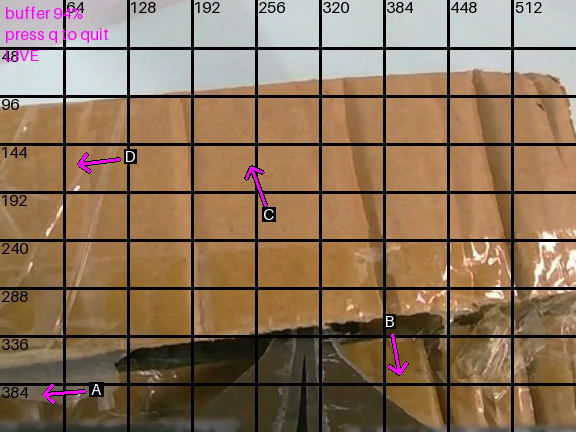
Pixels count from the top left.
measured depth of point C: 134 mm.
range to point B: 132 mm.
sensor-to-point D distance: 128 mm.
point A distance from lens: 119 mm.
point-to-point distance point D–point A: 53 mm.
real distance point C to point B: 63 mm.
